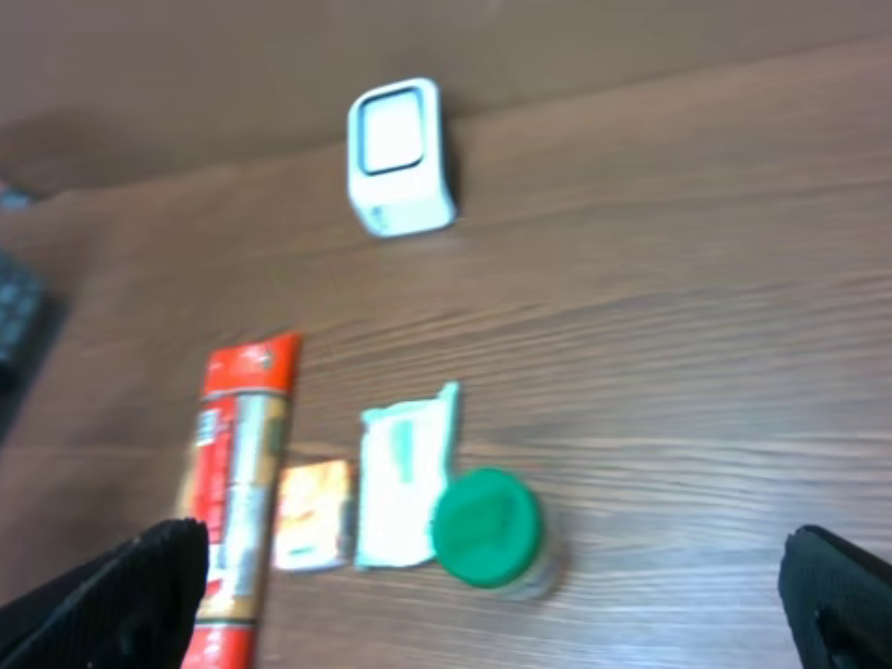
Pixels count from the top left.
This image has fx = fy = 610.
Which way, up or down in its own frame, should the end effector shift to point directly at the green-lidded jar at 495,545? down
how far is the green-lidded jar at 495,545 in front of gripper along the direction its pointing 184 millimeters
